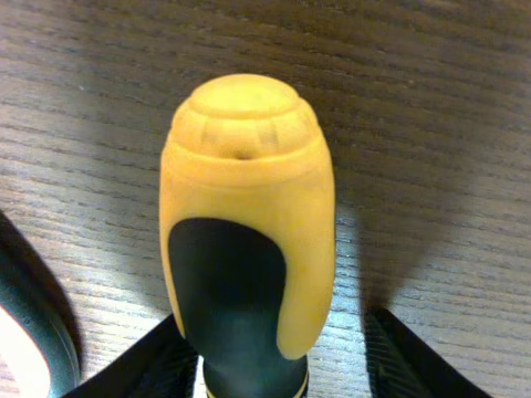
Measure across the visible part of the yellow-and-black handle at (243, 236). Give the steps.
Real size ≈ 2.6 cm
Edges: (162, 236), (333, 236)
Size in the image = 333 - 162 = 171 px
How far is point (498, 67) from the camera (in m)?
0.065
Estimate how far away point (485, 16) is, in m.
0.061
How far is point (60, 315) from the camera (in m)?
0.094
